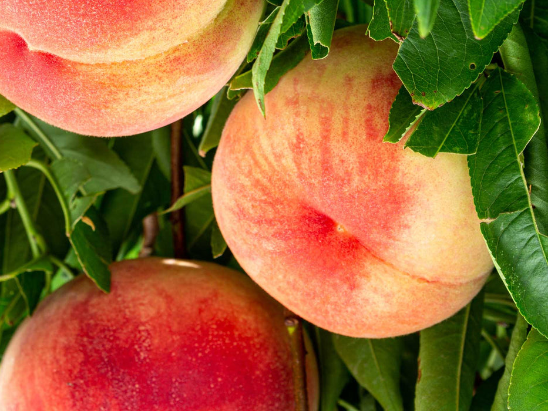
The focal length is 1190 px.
estimated depth of the green leaf at [503, 147] ... 27.1 cm
